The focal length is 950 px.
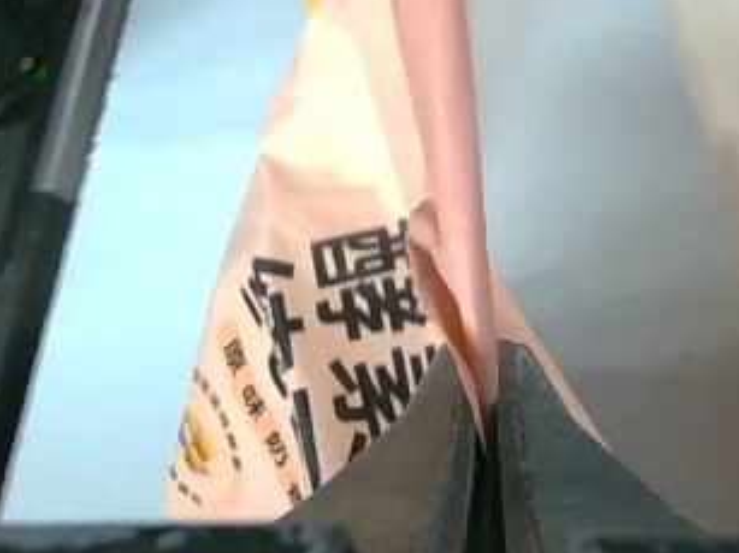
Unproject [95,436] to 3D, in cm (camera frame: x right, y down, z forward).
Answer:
(-11.3, 6.7, 41.4)

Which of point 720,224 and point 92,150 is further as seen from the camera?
point 92,150

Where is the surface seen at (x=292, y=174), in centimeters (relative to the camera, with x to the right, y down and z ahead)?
(-1.6, -2.2, 20.7)

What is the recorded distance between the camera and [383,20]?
196mm

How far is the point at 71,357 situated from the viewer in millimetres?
429

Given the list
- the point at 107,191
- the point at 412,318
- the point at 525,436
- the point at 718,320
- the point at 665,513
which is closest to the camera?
the point at 665,513

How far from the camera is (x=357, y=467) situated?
0.317 ft

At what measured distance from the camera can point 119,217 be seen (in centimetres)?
44.0

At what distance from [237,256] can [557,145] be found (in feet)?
0.654

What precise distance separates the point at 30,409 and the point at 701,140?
305 mm

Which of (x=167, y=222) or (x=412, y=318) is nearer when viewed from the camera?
(x=412, y=318)

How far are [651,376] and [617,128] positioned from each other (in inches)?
3.96

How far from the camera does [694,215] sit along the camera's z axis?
347 mm

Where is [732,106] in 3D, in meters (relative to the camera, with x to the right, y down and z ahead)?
(0.097, -0.046, 0.241)

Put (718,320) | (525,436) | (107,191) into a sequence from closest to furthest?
1. (525,436)
2. (718,320)
3. (107,191)

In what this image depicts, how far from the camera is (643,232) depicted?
1.155 ft

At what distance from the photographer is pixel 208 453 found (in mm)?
228

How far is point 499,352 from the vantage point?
13.7 cm

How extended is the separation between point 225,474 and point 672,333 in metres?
0.187

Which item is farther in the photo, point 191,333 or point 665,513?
point 191,333

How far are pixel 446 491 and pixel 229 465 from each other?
139 millimetres

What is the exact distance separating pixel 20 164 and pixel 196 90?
0.286 feet

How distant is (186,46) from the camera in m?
0.453
